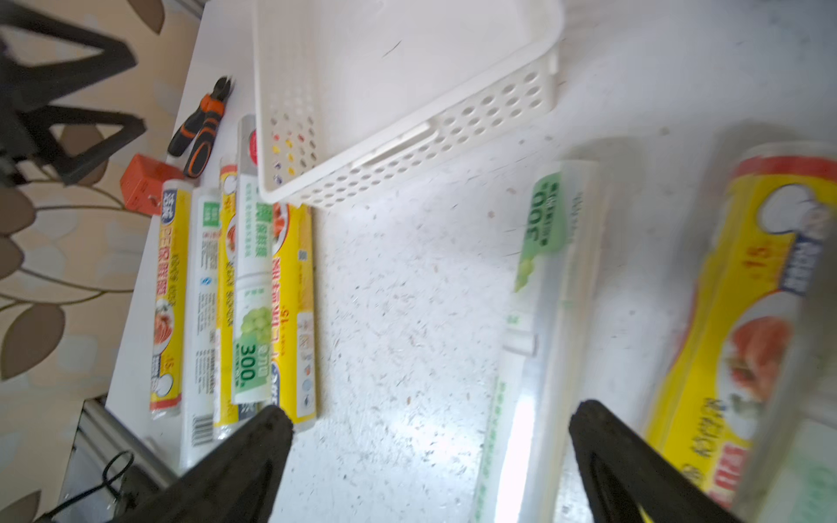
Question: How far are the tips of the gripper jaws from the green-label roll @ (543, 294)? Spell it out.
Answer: twelve centimetres

